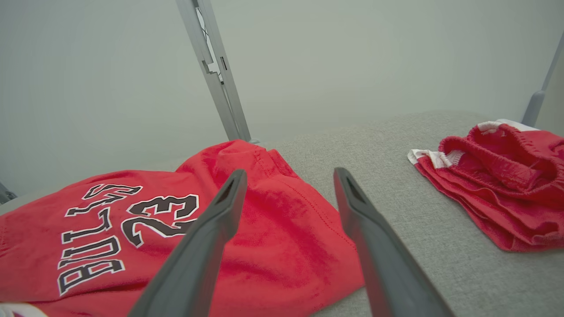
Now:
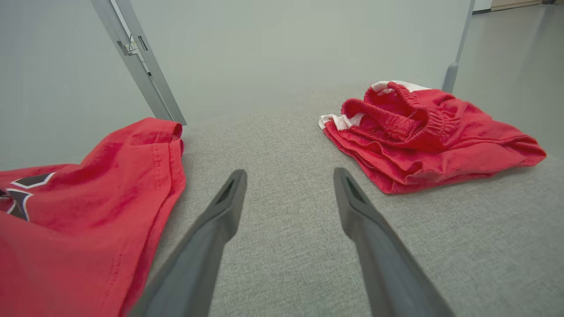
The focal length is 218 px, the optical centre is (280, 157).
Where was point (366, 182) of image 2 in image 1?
[478, 234]
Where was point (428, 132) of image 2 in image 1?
[557, 187]
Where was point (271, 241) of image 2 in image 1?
hidden
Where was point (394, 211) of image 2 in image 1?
[514, 272]
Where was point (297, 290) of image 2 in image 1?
out of view
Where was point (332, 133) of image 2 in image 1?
[428, 171]
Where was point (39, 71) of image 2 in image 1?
[134, 83]
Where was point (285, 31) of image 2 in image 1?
[357, 53]
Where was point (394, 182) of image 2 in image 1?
[514, 239]
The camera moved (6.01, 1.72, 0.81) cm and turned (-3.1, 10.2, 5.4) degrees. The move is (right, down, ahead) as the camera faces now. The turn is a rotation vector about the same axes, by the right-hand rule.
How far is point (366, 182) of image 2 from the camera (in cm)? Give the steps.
In image 1: (478, 234)
Lens distortion: too large to triangulate
Depth ≈ 20.6 cm
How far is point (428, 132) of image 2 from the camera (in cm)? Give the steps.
In image 1: (557, 187)
Lens distortion: too large to triangulate
Depth ≈ 18.8 cm
